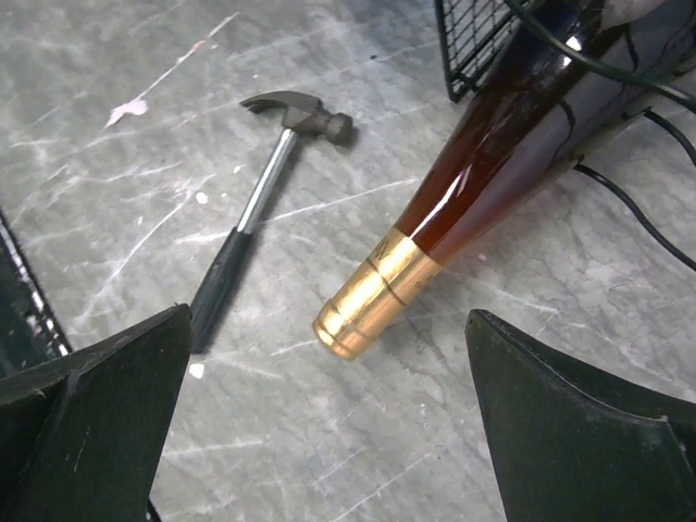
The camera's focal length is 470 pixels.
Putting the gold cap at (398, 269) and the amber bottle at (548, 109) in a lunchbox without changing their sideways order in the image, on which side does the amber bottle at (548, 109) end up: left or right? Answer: right
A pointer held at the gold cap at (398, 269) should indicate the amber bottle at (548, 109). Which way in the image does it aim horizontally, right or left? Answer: right
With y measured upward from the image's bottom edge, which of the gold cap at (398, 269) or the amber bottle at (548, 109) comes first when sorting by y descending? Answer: the amber bottle
